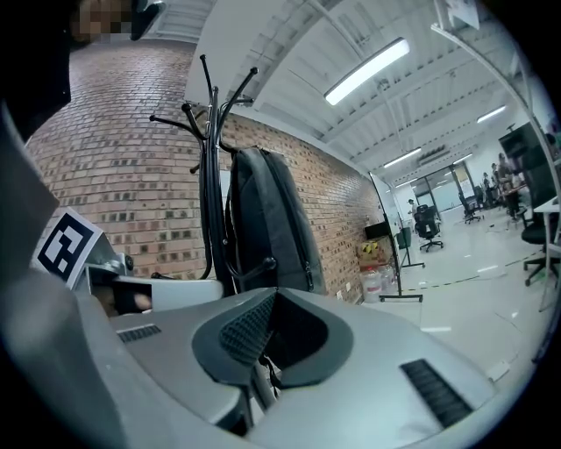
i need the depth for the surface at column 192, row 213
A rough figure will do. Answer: 27 in
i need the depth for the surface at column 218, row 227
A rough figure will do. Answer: 10 in
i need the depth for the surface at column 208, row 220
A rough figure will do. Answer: 10 in
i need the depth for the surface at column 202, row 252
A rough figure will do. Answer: 26 in
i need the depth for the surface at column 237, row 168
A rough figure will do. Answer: 9 in
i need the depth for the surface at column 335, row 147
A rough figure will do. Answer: 84 in
